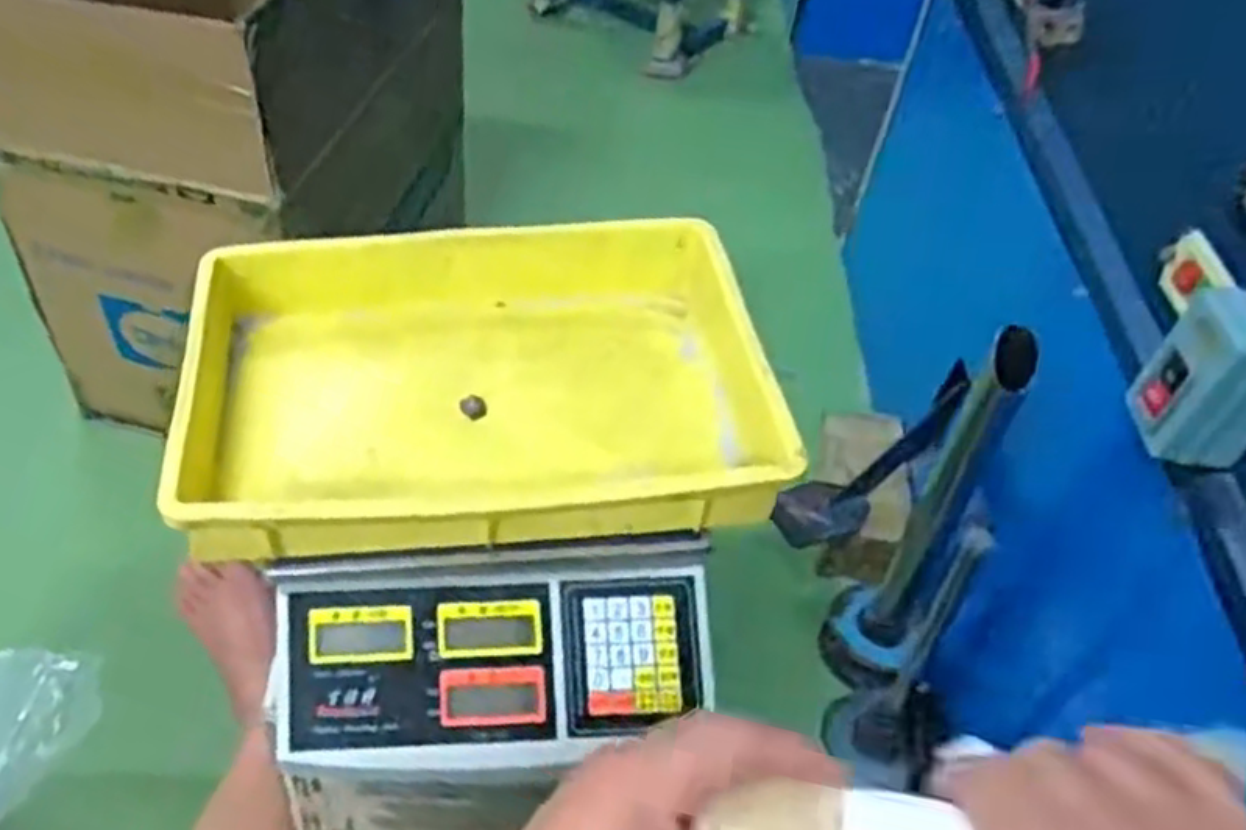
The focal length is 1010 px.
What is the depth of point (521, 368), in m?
0.620
